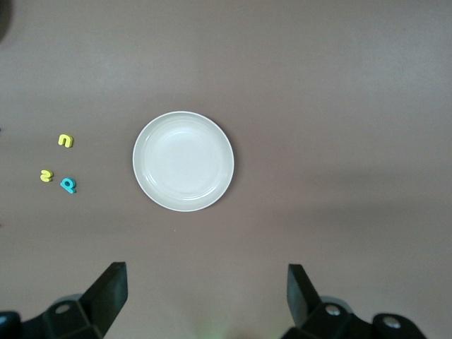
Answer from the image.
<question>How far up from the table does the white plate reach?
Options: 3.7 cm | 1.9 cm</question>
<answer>1.9 cm</answer>
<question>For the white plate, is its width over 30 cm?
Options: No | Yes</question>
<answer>No</answer>
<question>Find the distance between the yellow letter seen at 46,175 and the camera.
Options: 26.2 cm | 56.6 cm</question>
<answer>56.6 cm</answer>
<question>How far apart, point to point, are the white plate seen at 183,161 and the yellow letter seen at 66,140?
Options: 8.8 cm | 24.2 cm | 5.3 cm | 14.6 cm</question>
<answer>24.2 cm</answer>
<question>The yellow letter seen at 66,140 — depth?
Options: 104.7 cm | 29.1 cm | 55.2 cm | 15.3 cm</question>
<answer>55.2 cm</answer>
